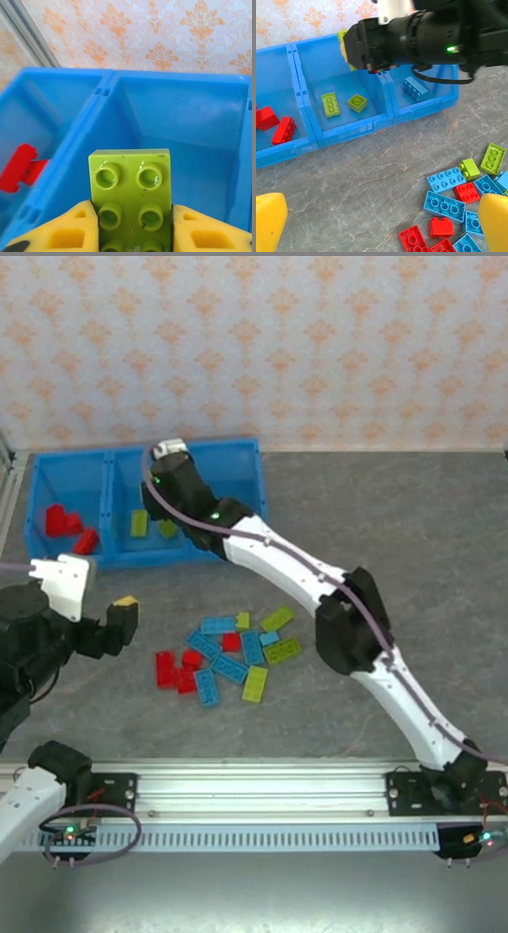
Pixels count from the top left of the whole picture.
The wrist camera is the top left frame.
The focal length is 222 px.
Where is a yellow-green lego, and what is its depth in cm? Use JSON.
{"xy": [132, 192], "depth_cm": 8.5}
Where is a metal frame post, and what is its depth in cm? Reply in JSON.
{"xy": [24, 28], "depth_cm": 44.2}
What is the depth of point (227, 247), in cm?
6.7
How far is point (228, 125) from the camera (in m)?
0.24
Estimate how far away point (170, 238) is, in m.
0.09
